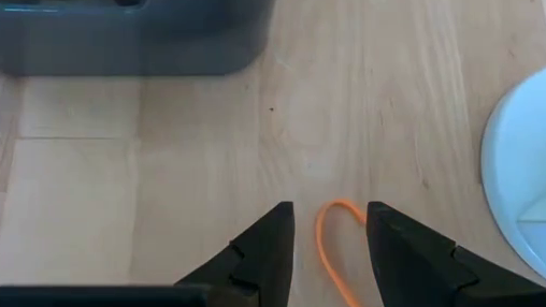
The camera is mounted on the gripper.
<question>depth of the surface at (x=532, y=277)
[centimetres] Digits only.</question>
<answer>13.1</answer>
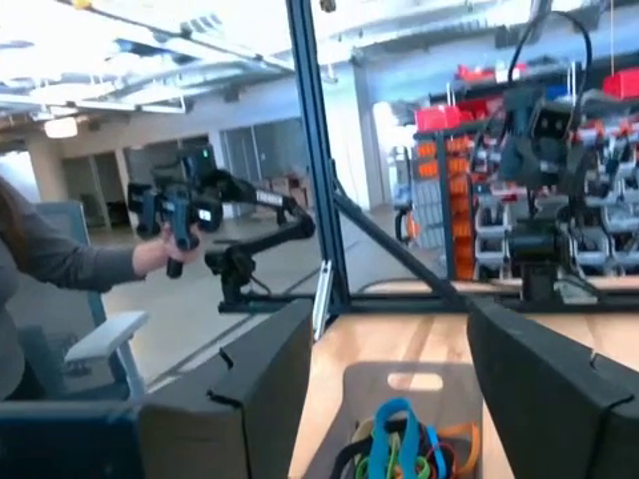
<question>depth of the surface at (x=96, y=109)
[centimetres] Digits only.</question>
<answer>524.0</answer>
